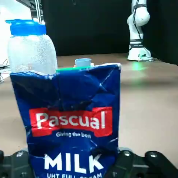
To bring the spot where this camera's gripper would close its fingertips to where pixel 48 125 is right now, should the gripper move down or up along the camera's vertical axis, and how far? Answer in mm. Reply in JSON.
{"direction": "up", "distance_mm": 31}

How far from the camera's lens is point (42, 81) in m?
0.079

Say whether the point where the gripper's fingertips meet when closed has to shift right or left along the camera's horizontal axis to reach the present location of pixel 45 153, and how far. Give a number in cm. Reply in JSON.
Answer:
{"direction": "left", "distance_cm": 1.7}

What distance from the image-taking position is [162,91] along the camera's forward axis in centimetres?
57.5

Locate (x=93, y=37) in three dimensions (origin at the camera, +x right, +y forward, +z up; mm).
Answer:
(58, 1842, 660)

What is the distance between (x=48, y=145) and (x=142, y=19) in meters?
1.251

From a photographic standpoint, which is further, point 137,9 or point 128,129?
point 137,9

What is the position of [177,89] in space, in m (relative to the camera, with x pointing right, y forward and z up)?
(0.362, 0.589, -0.002)

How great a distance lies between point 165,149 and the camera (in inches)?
11.29

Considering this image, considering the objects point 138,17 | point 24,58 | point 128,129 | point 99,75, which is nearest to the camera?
point 99,75

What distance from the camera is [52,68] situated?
0.267 metres

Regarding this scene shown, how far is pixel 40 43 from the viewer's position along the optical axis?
248mm

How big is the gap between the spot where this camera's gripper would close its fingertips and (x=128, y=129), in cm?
23.0

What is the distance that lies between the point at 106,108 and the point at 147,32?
1.418 m

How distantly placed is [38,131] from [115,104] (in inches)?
1.89

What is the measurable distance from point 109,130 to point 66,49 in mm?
1918

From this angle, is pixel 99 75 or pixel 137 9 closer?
pixel 99 75

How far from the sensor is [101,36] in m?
1.838

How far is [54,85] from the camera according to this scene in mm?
78

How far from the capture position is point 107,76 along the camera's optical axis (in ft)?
0.252

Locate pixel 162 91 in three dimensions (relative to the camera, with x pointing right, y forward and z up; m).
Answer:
(0.298, 0.583, -0.008)

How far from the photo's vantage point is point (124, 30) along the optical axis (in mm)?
1813

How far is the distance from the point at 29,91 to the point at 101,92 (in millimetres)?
41

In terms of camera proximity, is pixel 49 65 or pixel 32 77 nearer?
pixel 32 77

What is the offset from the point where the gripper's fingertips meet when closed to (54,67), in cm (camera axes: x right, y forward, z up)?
(-5.6, 11.8, 9.5)

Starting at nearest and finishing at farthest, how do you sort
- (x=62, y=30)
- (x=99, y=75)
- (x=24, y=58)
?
1. (x=99, y=75)
2. (x=24, y=58)
3. (x=62, y=30)
